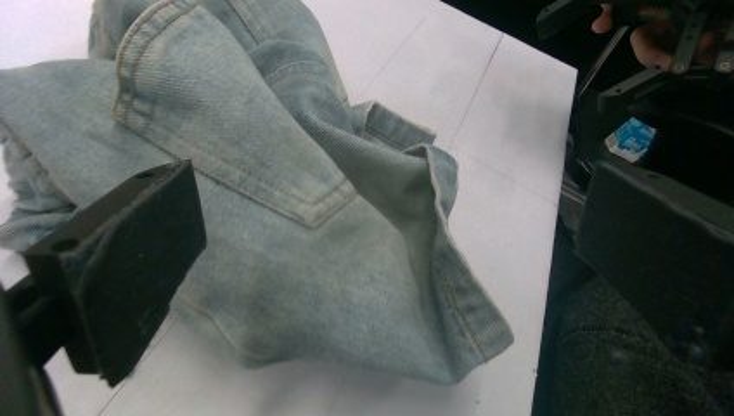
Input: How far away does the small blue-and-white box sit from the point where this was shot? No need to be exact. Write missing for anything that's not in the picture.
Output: From the viewpoint of this photo, the small blue-and-white box is 78 cm away.
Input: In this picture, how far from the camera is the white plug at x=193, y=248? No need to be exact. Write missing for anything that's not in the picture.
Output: missing
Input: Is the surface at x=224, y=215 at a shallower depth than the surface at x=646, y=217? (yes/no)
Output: no
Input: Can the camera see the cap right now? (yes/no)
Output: no
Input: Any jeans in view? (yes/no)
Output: yes
